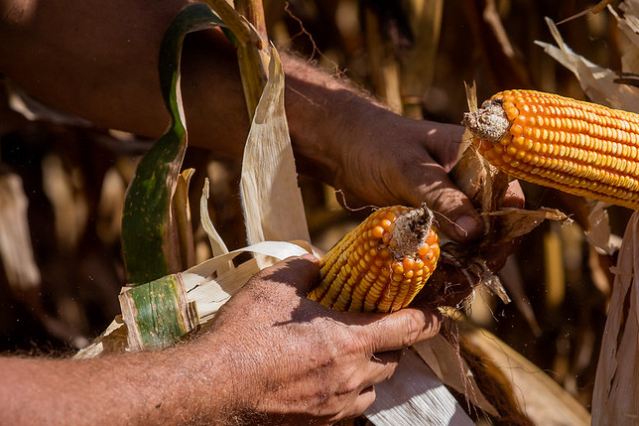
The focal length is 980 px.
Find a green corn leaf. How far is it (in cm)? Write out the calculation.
Position in the image: (163, 169)
Edges: (143, 282), (191, 4)
Apparent span = sqrt((191 - 143)**2 + (282 - 4)**2) = 282 px
Actual span ~ 20.1 cm
Depth = focal length * actual span / apparent span = 980 * 20.1 / 282 = 69.9 cm
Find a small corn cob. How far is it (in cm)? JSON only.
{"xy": [590, 150], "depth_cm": 62.0}
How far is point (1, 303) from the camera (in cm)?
88.1
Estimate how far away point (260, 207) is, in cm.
69.5
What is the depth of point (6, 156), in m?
0.885
